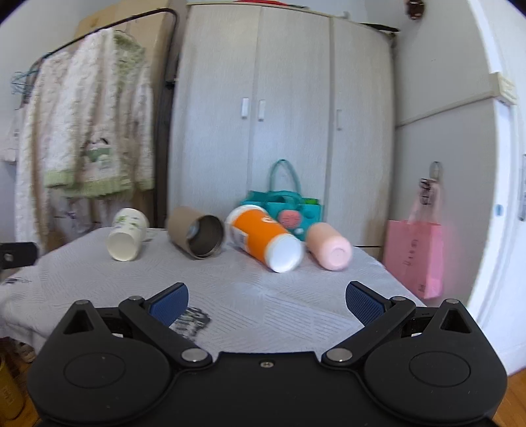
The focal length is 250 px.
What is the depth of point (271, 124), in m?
0.96
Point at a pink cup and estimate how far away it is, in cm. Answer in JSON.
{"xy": [327, 245], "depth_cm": 36.7}
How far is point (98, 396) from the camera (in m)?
0.03
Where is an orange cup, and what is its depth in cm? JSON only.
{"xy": [251, 227], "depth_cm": 38.9}
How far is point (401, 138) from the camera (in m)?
0.99
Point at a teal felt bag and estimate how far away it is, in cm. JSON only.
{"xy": [296, 212], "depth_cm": 83.4}
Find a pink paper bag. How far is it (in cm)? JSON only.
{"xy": [413, 257], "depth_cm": 78.1}
